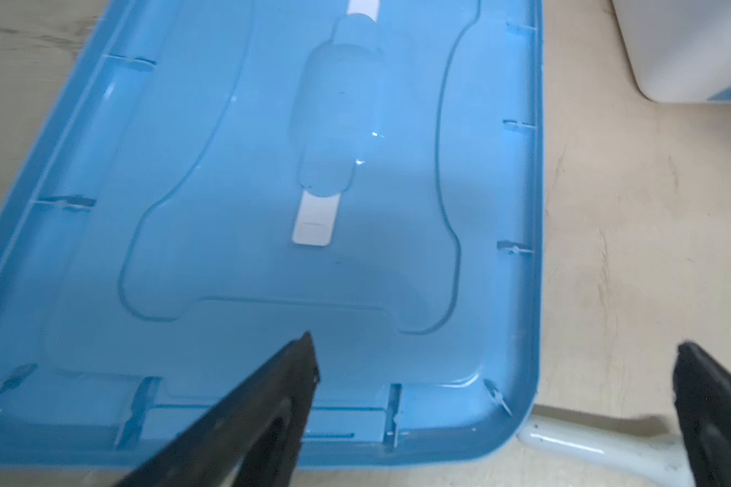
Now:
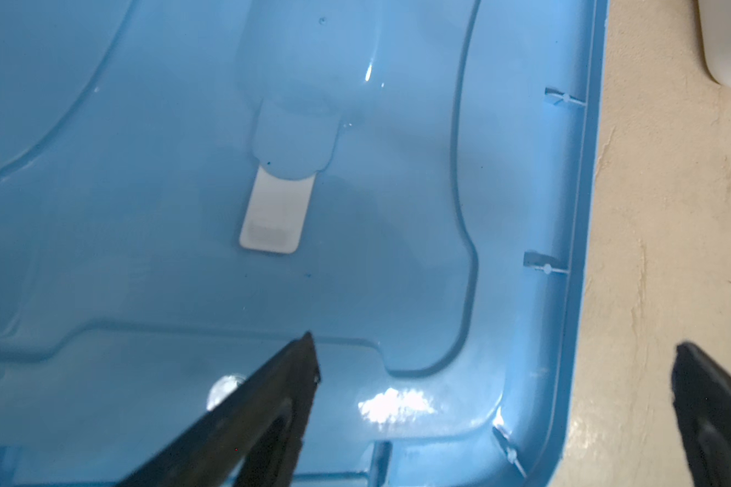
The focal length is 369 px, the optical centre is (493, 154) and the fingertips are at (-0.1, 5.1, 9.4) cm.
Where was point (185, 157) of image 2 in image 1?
[259, 187]
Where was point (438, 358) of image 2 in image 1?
[435, 321]
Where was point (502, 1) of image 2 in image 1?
[465, 66]
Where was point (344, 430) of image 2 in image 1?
[364, 373]
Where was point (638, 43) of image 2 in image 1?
[579, 79]
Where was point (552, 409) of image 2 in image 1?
[529, 360]
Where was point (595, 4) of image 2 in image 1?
[535, 56]
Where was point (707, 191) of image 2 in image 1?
[655, 185]
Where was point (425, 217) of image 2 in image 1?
[419, 218]
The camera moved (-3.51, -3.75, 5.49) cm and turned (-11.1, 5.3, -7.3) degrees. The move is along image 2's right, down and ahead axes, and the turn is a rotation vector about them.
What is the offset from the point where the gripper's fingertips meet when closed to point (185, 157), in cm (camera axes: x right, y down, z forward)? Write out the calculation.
Same point in image 1: (259, 187)
Lens distortion: small
With the camera's turn undone = (259, 187) rotated by (11.1, -5.3, 7.3) degrees = (208, 80)
Disparity in y = 80 - 157 = -77 px
Pixels from centre = 80 - 154 = -74 px
Depth = (focal length * move down - pixels from centre * move ahead) / disparity = (369 * (-3.75) - (-74) * 5.49) / (-77) = (-1383.75 - (-406.26)) / (-77) = -977.49 / (-77) = 12.7 cm
Right of the camera = (x - centre x) * depth / focal length = (185 - 493) * 12.7 / 369 = -10.6 cm
Down from the camera = (y - centre y) * depth / focal length = (157 - 154) * 12.7 / 369 = 0.1 cm
From the fingertips = (right, down, depth) - fingertips = (-10.6, 0.1, 12.7) - (-0.1, 5.1, 9.4) = (-10.5, -5.0, 3.3) cm
Between the fingers? no
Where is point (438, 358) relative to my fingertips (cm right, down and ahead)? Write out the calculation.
Same point in image 1: (435, 321)
Lens distortion: small
With the camera's turn undone = (435, 321) rotated by (11.1, -5.3, 7.3) degrees = (389, 233)
Disparity in y = 233 - 358 = -125 px
Pixels from centre = 233 - 154 = 79 px
Depth = (focal length * move down - pixels from centre * move ahead) / disparity = (369 * (-3.75) - 79 * 5.49) / (-125) = (-1383.75 - 433.71) / (-125) = -1817.46 / (-125) = 14.5 cm
Right of the camera ~ -2.2 cm
Down from the camera ~ 7.5 cm
From the fingertips = (right, down, depth) - fingertips = (-2.2, 7.5, 14.5) - (-0.1, 5.1, 9.4) = (-2.1, 2.4, 5.1) cm
Between the fingers? no
